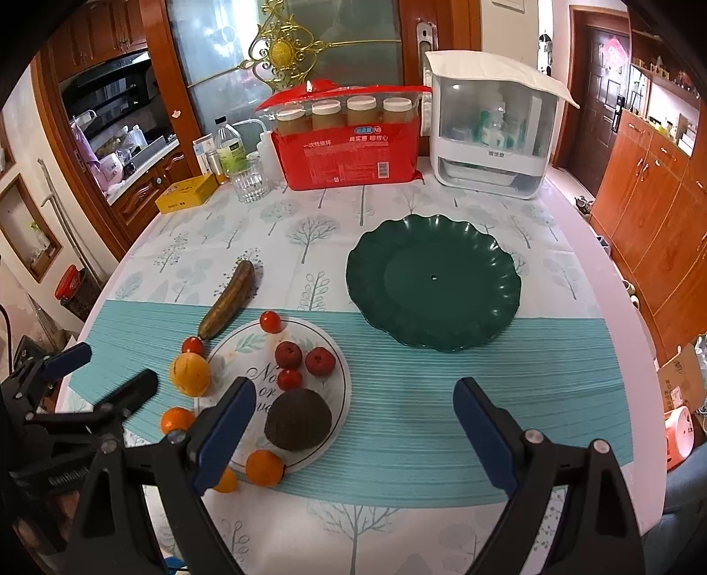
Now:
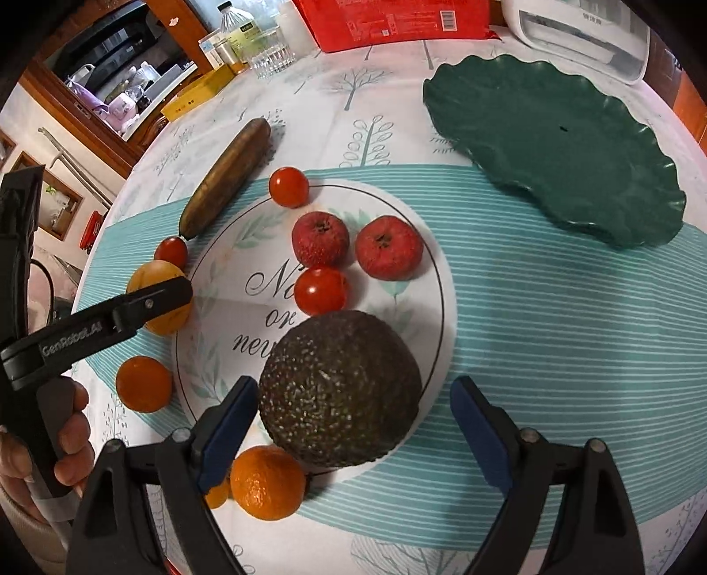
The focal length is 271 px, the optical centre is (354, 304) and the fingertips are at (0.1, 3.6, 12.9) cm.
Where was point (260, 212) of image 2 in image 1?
[251, 331]
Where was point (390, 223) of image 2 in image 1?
[321, 350]
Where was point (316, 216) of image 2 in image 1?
[287, 344]
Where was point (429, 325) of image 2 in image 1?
[338, 396]
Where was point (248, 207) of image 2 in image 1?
[243, 326]
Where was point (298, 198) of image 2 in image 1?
[276, 329]
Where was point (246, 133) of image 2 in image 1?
[241, 275]
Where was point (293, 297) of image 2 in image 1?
[275, 382]
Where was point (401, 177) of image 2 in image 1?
[330, 319]
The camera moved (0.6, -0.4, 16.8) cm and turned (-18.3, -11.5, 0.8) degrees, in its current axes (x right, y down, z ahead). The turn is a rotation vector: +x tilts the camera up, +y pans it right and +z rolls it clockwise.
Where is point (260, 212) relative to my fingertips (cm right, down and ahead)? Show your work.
In image 1: (251, 331)
Lens distortion: small
Corrected for the turn = (251, 331) rotated by (18.3, 11.5, -0.8) degrees = (308, 245)
Disparity in x = 308 − 260 = 48 px
Pixels from centre = 308 − 354 = -46 px
Depth = (focal length × move right − pixels from centre × move ahead) / disparity = (271 × 0.6 − (-46) × 16.8) / 48 = (162.6 − (-772.8)) / 48 = 935.4 / 48 = 19.5 cm
Right of the camera ≈ -7.4 cm
Down from the camera ≈ -7.2 cm
From the fingertips = (right, down, depth) − fingertips = (-7.4, -7.2, 19.5) − (0.1, 3.6, 12.9) = (-7.5, -10.8, 6.6) cm
Would closing now pinch that exact spot? no
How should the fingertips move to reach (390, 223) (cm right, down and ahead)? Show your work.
In image 1: (321, 350)
Lens distortion: too large to triangulate
Depth by eye ≈ 12.5 cm
Right of the camera ≈ 1.7 cm
Down from the camera ≈ -3.9 cm
From the fingertips = (right, down, depth) − fingertips = (1.7, -3.9, 12.5) − (0.1, 3.6, 12.9) = (1.6, -7.5, -0.4) cm
Would closing now pinch that exact spot? no
